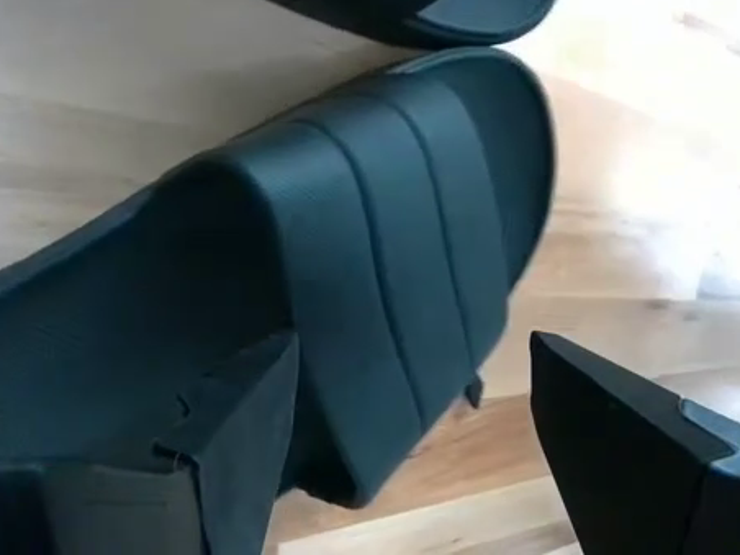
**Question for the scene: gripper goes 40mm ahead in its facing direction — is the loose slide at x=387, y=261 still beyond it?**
No

